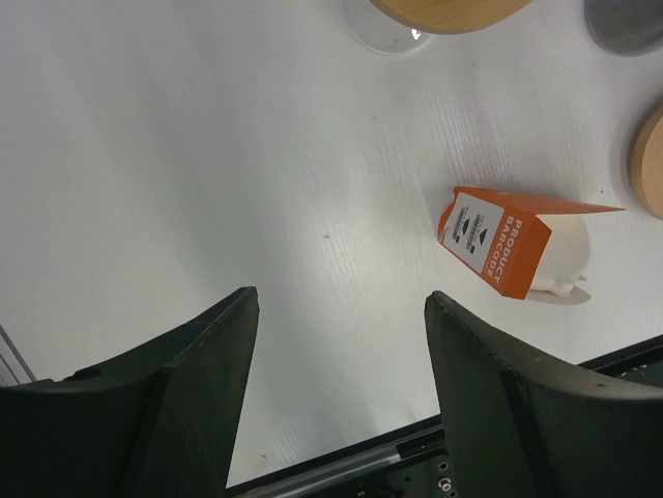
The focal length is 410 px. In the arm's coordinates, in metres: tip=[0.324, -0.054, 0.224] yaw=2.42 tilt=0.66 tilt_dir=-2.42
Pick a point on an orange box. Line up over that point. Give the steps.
Orange box: pixel (493, 230)
Going straight down, the gripper lands at: (319, 221)
Error right in the image ≈ 0.114 m
Error up in the image ≈ 0.005 m, ignoring height (the point only appears below the landing spot because of the viewpoint)
Image right, in the arm's axes = (cos(yaw), sin(yaw)) = (cos(2.42), sin(2.42)) = (-0.751, 0.661)
Image up, in the arm's axes = (-sin(yaw), cos(yaw)) = (-0.661, -0.751)
Move = error right × image right + error up × image up = 0.114 × (-0.751, 0.661) + 0.005 × (-0.661, -0.751) = (-0.089, 0.072) m
New position = tip + move = (0.324, -0.054) + (-0.089, 0.072) = (0.235, 0.018) m
Length of the move = √((-0.089)² + 0.072²) = 0.114 m
Lined up to begin with (within 0.02 m)? 0.114 ≥ 0.02, so no
